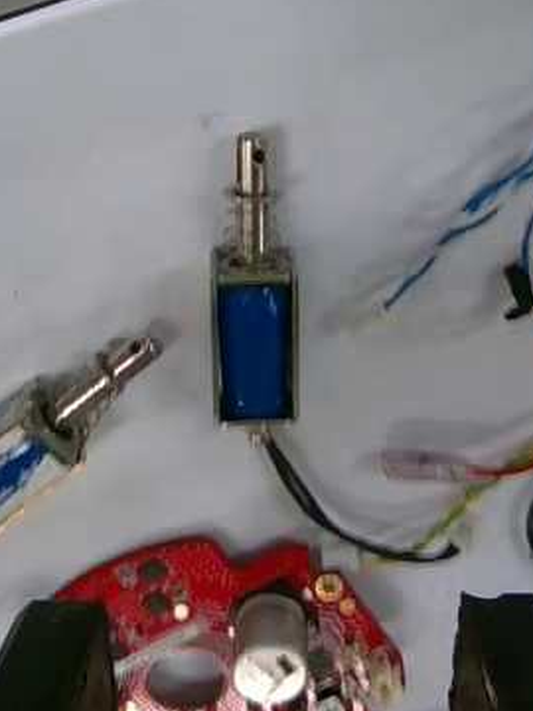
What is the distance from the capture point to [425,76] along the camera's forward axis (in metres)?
0.13

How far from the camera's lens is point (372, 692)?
18.8cm

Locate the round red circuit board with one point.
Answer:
[239,690]

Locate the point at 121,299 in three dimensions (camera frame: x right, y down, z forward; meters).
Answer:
(-0.027, -0.011, 0.144)

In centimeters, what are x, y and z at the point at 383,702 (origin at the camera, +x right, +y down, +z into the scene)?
(2.7, 8.0, 19.0)

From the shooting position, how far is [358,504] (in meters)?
0.18

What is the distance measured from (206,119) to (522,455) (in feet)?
0.34

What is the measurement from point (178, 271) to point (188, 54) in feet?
0.13

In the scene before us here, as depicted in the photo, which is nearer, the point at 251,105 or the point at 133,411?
the point at 251,105

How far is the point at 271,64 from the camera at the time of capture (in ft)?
0.41

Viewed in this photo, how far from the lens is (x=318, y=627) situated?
7.26 inches

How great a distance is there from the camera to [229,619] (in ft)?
0.60

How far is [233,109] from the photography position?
0.13 m

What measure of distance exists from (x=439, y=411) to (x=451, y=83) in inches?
2.75

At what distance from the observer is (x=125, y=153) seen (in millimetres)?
129

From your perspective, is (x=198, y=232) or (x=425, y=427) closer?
(x=198, y=232)

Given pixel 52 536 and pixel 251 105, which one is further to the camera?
pixel 52 536
